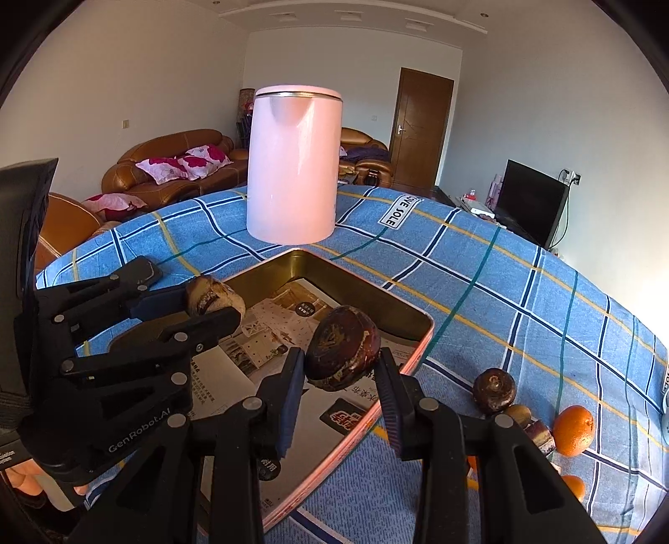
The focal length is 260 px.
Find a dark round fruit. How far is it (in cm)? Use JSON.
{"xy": [343, 347], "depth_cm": 10.8}
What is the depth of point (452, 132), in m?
3.284
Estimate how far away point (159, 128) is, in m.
1.966
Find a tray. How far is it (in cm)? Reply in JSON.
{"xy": [412, 356], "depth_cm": 15.2}
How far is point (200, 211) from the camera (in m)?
0.355
